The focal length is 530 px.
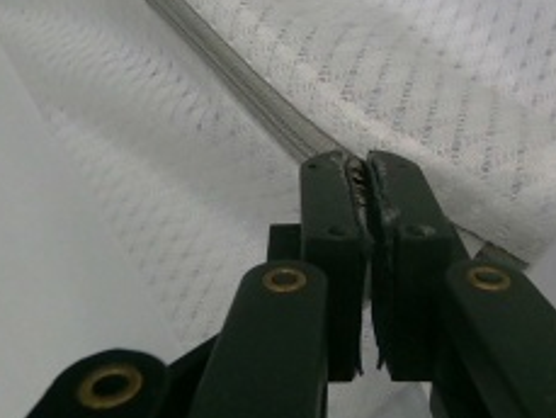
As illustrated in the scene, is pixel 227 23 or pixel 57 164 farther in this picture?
pixel 57 164

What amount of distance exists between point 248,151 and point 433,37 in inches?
2.65

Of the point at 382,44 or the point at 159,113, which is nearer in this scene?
the point at 382,44

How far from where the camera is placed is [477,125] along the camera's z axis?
12.8cm

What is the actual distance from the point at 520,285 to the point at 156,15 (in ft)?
0.548

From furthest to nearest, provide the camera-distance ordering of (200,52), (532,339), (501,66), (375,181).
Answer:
(200,52), (501,66), (375,181), (532,339)

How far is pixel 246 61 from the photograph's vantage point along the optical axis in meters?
0.160

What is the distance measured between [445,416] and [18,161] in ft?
0.602

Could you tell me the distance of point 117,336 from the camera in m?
0.164

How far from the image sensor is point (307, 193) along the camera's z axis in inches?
3.62

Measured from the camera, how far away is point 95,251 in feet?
0.582

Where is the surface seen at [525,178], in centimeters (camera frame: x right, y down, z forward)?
(5.6, -0.7, 11.4)

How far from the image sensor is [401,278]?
0.256ft

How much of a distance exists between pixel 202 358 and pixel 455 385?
0.112 ft

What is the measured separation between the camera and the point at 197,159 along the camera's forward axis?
0.563 feet

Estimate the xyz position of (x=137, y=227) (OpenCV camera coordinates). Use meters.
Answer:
(-0.045, 0.006, 0.174)

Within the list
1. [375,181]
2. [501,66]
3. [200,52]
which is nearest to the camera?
[375,181]

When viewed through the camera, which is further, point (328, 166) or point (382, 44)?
point (382, 44)

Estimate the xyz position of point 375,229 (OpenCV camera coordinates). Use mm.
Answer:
(17, 3, 88)

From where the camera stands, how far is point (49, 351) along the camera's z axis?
0.564 ft

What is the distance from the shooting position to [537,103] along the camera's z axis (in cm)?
14.1

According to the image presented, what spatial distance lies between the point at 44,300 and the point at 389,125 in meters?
0.125

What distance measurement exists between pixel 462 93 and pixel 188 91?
0.091 m
